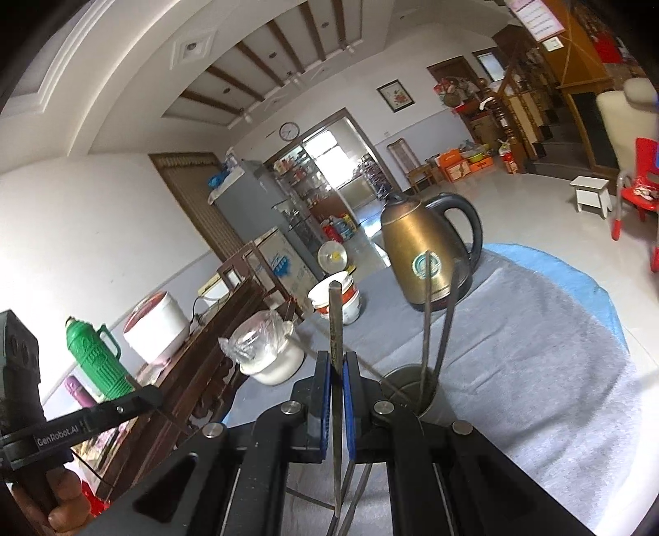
Give me the range from the camera to the surface at (196, 194).
Answer: 2.62 metres
distance from camera to the surface at (144, 193)?
Answer: 1.84 metres
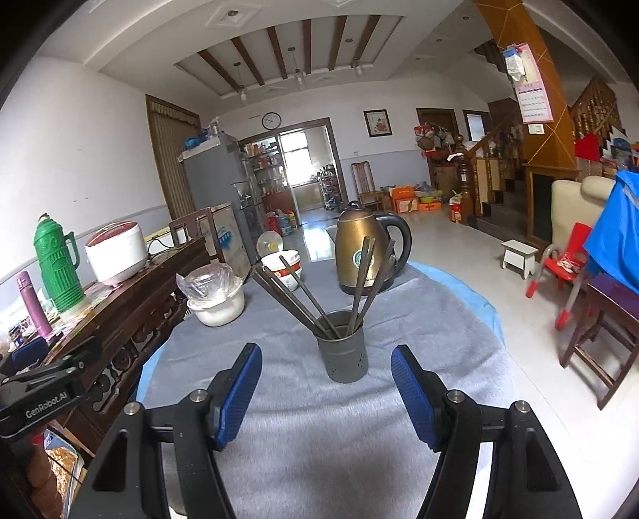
Give me the range from the camera to the surface at (356, 107).
Answer: 3.85 metres
distance from camera to the surface at (367, 200)?
Answer: 4.48 metres
